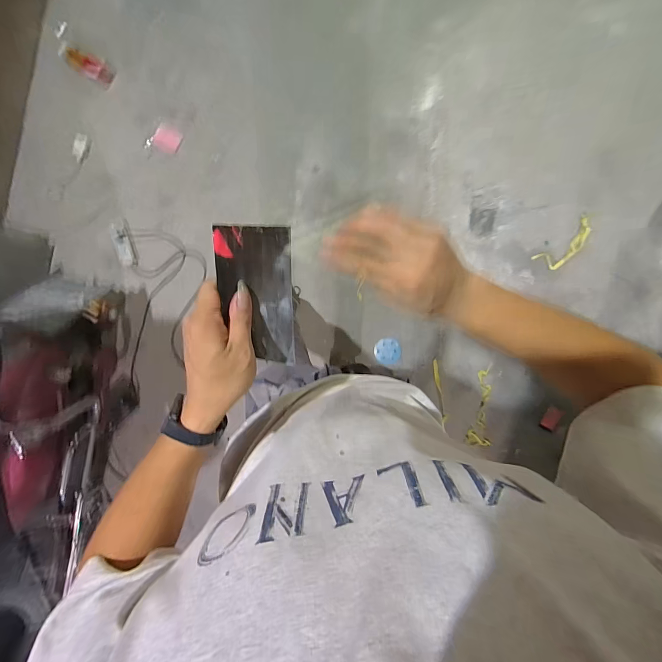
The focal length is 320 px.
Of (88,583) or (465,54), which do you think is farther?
(465,54)

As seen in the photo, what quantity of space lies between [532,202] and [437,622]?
65.45 inches

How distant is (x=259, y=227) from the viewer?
0.311 metres

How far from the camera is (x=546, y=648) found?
15.2cm

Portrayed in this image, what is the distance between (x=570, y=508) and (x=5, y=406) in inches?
43.62

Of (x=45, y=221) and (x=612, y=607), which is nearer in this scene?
(x=612, y=607)

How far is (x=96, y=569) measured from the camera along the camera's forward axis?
11.93 inches

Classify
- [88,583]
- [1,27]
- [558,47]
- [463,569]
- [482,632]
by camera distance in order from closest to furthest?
[482,632] → [463,569] → [88,583] → [1,27] → [558,47]

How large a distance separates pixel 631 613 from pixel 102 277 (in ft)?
5.252

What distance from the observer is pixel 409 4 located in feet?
4.185

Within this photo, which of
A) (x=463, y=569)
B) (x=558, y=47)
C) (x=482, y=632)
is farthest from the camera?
(x=558, y=47)

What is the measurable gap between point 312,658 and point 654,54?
1.996 m

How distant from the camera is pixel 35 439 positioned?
82.9cm

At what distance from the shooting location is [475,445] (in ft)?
4.951

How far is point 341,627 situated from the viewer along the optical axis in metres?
0.175

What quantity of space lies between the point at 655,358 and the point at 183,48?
1747mm

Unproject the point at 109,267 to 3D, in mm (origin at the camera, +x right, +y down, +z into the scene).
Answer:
(-895, -259, 1308)

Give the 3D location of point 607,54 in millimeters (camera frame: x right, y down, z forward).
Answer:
(1103, -1102, 1245)

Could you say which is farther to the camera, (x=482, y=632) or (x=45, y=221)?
(x=45, y=221)

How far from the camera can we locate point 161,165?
1.309m

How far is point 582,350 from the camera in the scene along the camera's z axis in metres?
0.301

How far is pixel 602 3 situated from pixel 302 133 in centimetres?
127.4

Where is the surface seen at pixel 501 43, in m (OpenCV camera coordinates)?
(0.722, -1.220, 1.329)
